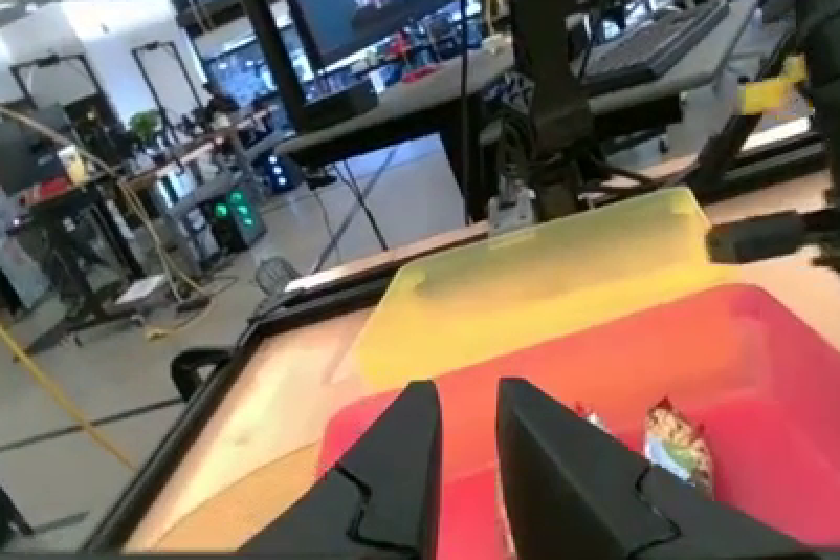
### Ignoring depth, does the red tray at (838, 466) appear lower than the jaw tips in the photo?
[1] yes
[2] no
1

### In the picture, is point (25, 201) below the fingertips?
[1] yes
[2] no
2

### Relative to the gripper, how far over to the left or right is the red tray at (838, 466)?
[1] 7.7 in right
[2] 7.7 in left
1

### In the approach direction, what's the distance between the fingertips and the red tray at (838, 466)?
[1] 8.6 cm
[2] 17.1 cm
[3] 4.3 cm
2

